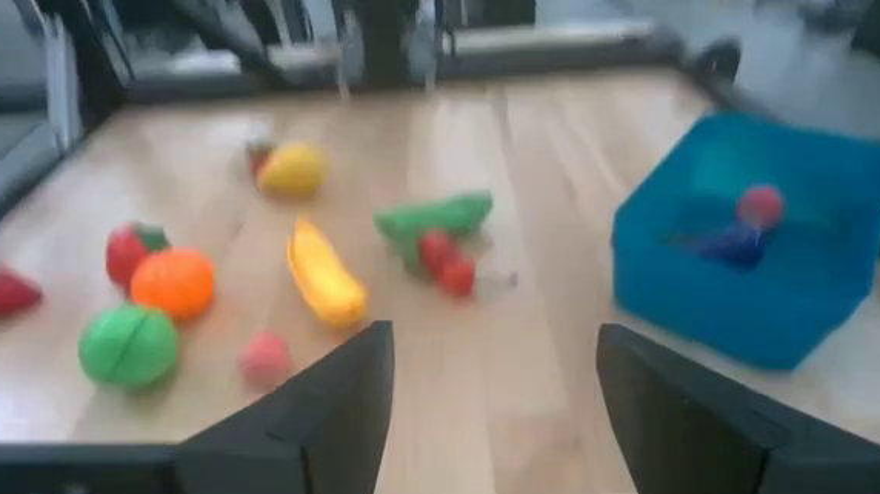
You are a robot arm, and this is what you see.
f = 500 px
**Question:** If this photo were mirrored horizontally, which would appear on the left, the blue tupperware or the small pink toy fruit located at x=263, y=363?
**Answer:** The blue tupperware.

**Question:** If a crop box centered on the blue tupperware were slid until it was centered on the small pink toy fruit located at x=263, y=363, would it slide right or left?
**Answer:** Left.

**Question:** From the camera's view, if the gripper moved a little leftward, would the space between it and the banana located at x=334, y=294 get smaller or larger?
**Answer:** Smaller.

